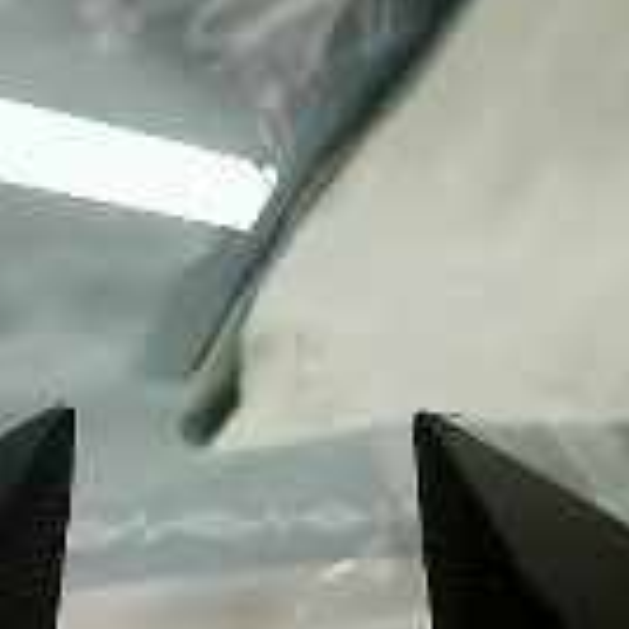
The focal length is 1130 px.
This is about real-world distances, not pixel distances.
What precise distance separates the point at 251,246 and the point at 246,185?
0.051ft

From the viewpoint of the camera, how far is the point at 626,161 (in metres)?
0.233

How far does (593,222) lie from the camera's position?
0.245m

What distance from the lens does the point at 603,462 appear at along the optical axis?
0.347m

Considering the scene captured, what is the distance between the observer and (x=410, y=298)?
0.774ft

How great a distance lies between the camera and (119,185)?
178 millimetres

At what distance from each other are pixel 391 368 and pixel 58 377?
7.9 centimetres

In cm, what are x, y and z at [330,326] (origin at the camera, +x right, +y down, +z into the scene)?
(0.3, 0.2, 23.1)

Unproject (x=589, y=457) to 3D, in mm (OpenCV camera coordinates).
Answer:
(81, 42, 340)

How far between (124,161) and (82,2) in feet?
0.100

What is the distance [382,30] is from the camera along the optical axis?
178 millimetres

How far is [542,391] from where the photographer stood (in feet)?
0.965

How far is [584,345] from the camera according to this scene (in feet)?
0.932

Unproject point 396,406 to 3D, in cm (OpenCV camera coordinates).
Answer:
(1.9, 2.1, 26.6)

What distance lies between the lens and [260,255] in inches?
8.11

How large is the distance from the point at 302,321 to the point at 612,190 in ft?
0.234
